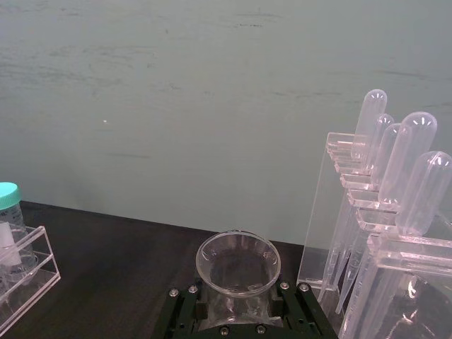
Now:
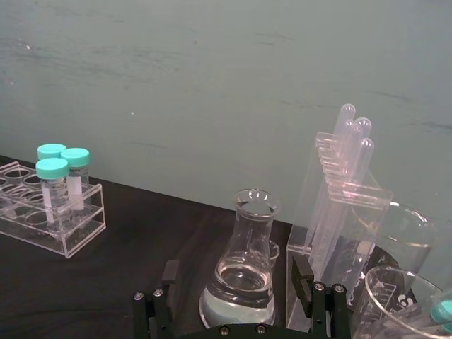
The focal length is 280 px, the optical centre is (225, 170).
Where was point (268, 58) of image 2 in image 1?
[254, 42]
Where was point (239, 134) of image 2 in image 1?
[229, 134]
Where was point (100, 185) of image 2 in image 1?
[42, 227]
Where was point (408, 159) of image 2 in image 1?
hidden
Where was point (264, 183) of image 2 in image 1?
[263, 188]
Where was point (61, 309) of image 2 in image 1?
out of view
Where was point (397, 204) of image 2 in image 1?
hidden
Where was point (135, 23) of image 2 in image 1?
[94, 15]
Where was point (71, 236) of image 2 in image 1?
[5, 302]
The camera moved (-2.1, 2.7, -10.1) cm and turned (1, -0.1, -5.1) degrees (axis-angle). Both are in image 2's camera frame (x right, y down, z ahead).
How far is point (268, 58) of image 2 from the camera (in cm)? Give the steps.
In image 1: (254, 42)
Lens distortion: small
Corrected for the turn = (254, 42) rotated by (-1, 0.1, 5.1) degrees = (265, 51)
Shift in y = 51 - 58 = -7 px, too small to triangulate
Estimated depth ≈ 63.7 cm
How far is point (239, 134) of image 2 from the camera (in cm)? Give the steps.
In image 1: (229, 134)
Lens distortion: small
Corrected for the turn = (229, 134) rotated by (-1, 0.1, 5.1) degrees = (232, 139)
Shift in x = 232 - 239 = -7 px, too small to triangulate
Estimated depth ≈ 73.4 cm
